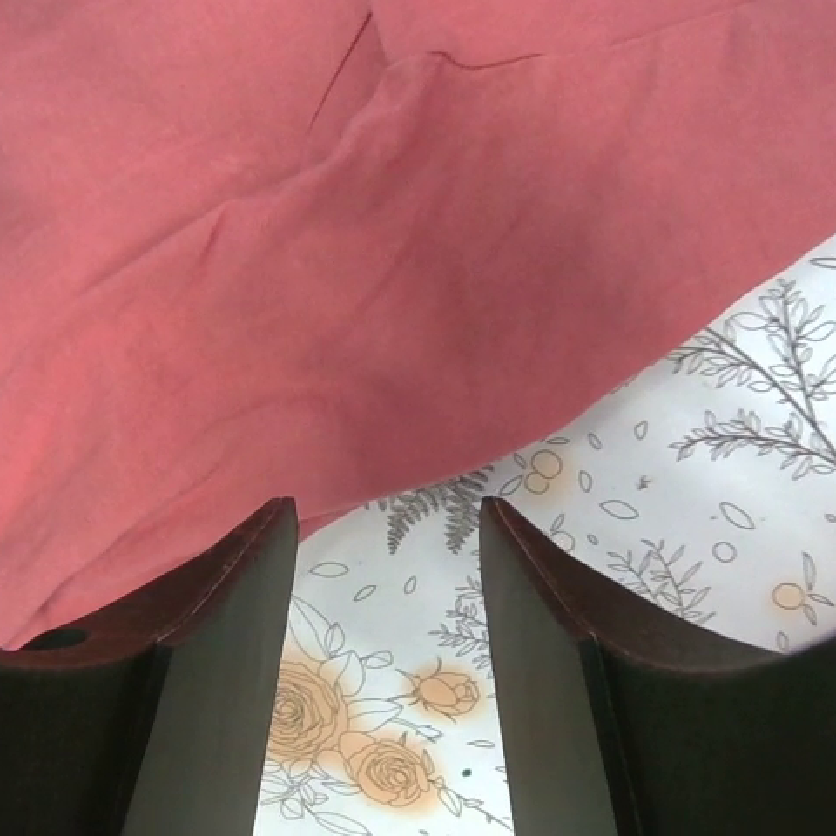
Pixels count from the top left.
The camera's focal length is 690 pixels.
Q1. Advance the TCP 200 millimeters along its approach direction: would it remain short of the fabric at 157,279?
A1. nope

Q2. Would you need to slide right to line up with the cloth at 784,547?
A2. yep

Q3. To grab the fabric at 157,279, do I steer left or right?
A3. left

